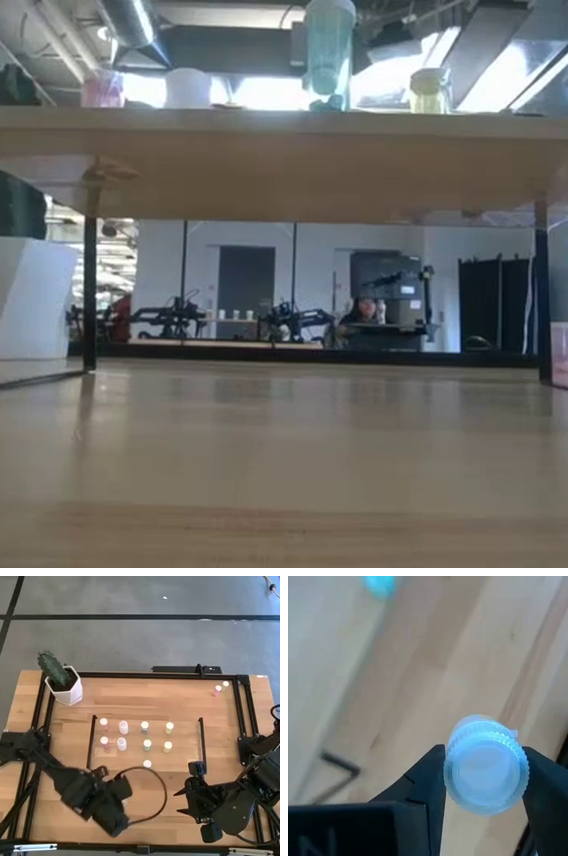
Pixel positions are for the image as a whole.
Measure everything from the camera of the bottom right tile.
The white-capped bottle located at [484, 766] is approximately 1.2 inches in width.
